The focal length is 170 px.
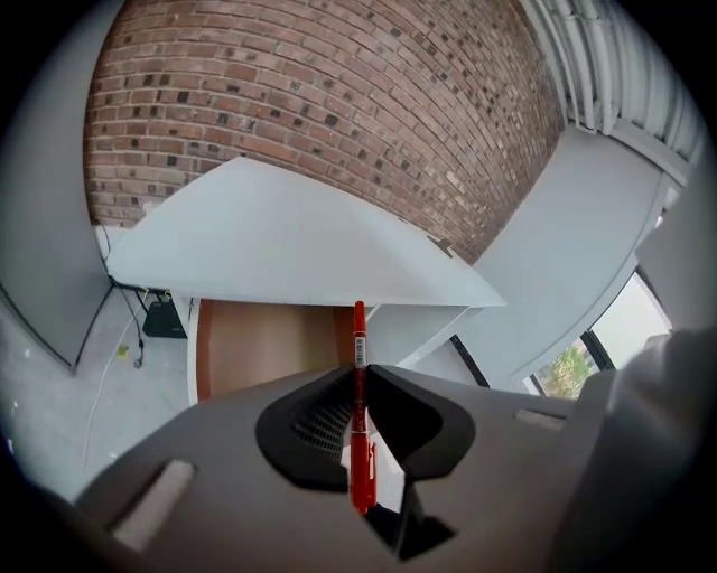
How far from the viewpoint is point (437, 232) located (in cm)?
106.6

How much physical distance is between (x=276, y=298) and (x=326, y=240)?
5.41 inches

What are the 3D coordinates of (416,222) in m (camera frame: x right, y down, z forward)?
(0.344, -0.379, 0.944)

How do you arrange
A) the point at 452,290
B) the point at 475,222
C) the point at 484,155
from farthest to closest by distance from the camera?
1. the point at 475,222
2. the point at 484,155
3. the point at 452,290

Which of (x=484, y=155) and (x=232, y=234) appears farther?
(x=484, y=155)

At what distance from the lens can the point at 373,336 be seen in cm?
109.4

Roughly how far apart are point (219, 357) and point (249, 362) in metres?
0.059

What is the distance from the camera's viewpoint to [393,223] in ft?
2.057

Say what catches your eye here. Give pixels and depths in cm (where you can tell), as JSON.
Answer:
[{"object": "red pen", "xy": [360, 335]}, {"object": "rough brick wall", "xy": [335, 122]}, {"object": "open drawer", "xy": [263, 349], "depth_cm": 30.7}]

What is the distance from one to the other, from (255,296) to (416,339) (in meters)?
0.842

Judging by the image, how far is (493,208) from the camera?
107.8 centimetres

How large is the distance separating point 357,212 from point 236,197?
13.44 inches

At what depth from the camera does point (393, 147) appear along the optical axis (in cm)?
60.5

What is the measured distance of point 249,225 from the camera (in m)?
0.178

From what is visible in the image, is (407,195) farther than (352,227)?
Yes

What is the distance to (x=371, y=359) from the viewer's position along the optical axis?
1082mm

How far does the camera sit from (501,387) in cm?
117.3

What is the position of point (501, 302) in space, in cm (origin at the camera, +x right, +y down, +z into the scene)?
(68.0, 8.2, 66.2)
